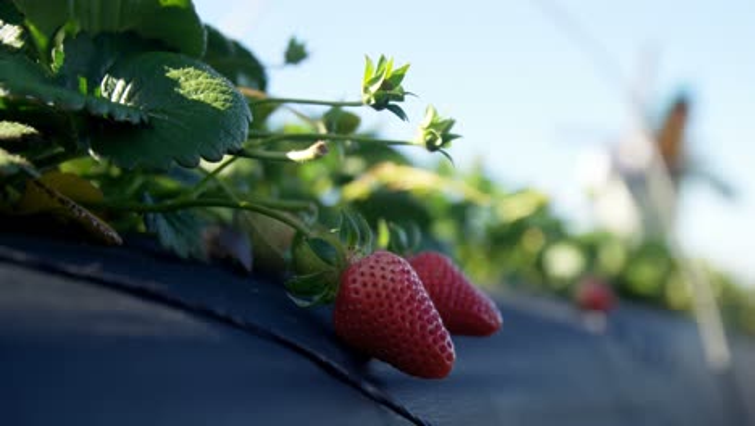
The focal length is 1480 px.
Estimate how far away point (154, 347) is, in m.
0.327
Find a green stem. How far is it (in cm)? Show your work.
Pixel: (204, 204)
Edge pixels: (87, 204), (308, 229)
Apparent span = √((308 - 87)² + (229 - 204)²) = 222 px
True span ≈ 6.4 cm
Depth = focal length × true span / apparent span = 1480 × 6.4 / 222 = 42.7 cm
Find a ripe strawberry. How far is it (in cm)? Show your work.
Pixel: (392, 317)
Edge pixels: (349, 267), (446, 375)
Apparent span = √((446 - 349)² + (375 - 267)²) = 145 px
True span ≈ 4.0 cm
Depth = focal length × true span / apparent span = 1480 × 4.0 / 145 = 40.8 cm
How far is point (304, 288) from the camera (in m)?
0.424
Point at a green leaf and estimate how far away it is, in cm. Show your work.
Pixel: (171, 112)
Edge pixels: (102, 94), (250, 116)
Apparent span = √((250 - 102)² + (116 - 94)²) = 150 px
True span ≈ 4.0 cm
Depth = focal length × true span / apparent span = 1480 × 4.0 / 150 = 39.5 cm
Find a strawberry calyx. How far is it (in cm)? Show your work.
Pixel: (326, 258)
Edge pixels: (292, 299), (363, 218)
Apparent span = √((363 - 292)² + (299 - 218)²) = 108 px
True span ≈ 3.1 cm
Depth = focal length × true span / apparent span = 1480 × 3.1 / 108 = 42.5 cm
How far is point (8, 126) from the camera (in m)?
0.397
